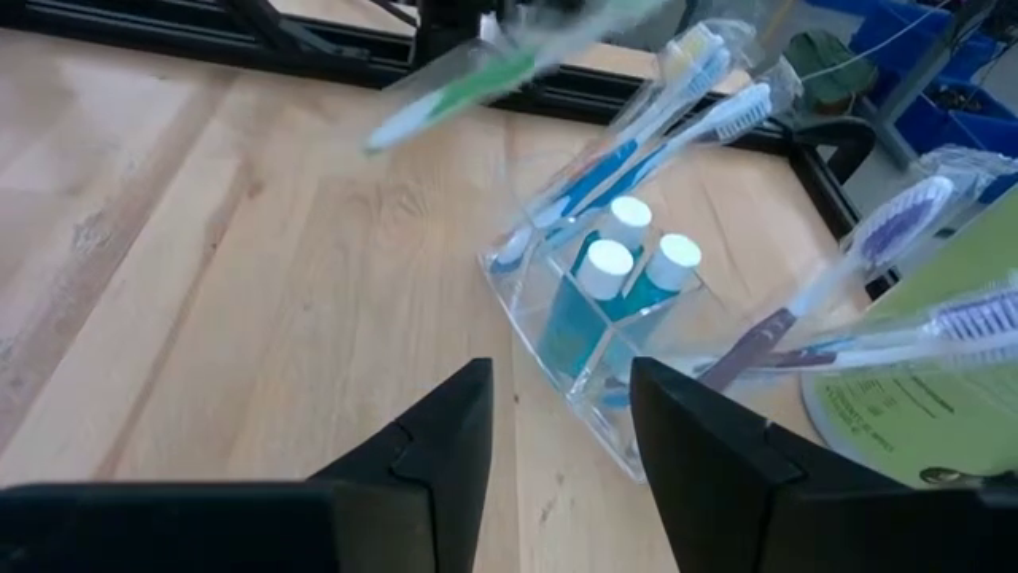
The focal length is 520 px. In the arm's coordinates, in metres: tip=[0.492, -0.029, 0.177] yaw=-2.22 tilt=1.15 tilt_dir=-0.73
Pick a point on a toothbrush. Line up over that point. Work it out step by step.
Toothbrush: at (902, 217)
Spot straight below the gripper: below the image
Error right in the image ≈ 0.107 m
Error up in the image ≈ 0.061 m
Image right, in the arm's axes = (cos(yaw), sin(yaw)) = (cos(-2.22), sin(-2.22)) = (-0.605, -0.797)
Image up, in the arm's axes = (-sin(yaw), cos(yaw)) = (0.797, -0.605)
Move = error right · image right + error up · image up = 0.107 · (-0.605, -0.797) + 0.061 · (0.797, -0.605) = (-0.016, -0.122) m
Goal = tip + move = (0.492, -0.029) + (-0.016, -0.122) = (0.476, -0.151) m
Length of the move = √((-0.016)² + (-0.122)²) = 0.123 m
Lined up to begin with (within 0.02 m)? 0.123 ≥ 0.02, so no
